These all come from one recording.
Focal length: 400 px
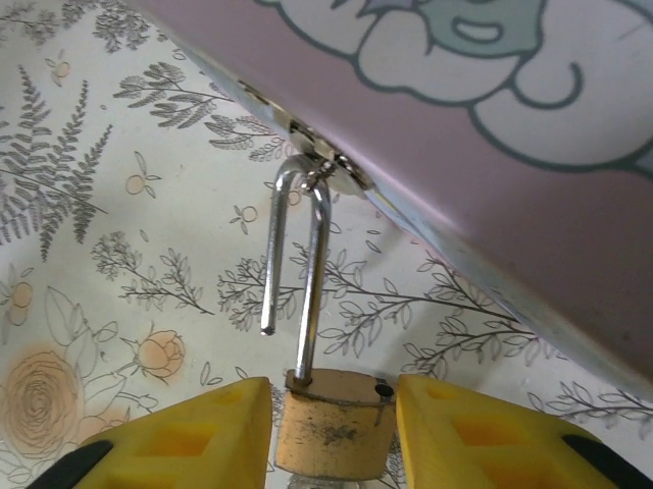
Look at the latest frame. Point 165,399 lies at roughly 13.5 cm from the camera.
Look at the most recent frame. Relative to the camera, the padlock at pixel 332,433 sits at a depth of 9.3 cm.
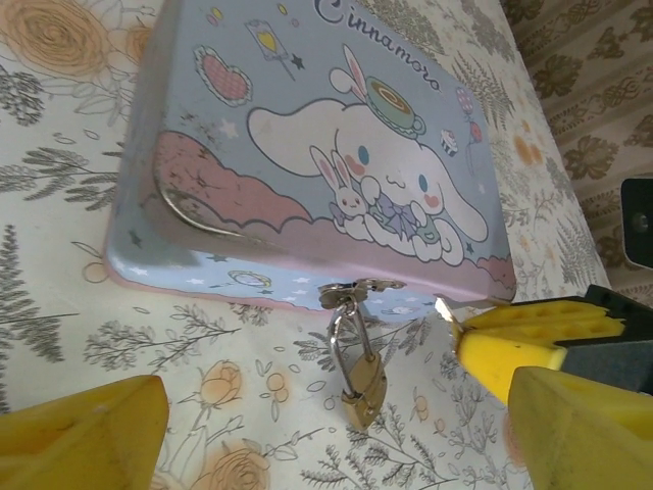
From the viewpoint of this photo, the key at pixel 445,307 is 17.3 cm away.
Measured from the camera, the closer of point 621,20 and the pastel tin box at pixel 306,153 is the pastel tin box at pixel 306,153.
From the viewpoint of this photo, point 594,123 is 58.3 cm away.
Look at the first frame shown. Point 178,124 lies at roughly 15.2 cm from the camera.
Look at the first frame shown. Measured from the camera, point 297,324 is 12.6 cm away.
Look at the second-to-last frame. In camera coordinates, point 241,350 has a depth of 13.0 cm.
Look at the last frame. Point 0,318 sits 12.6 cm from the camera.
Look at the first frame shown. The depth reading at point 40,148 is 17.3 cm.
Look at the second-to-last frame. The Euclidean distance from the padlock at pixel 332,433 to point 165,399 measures 7.1 cm.
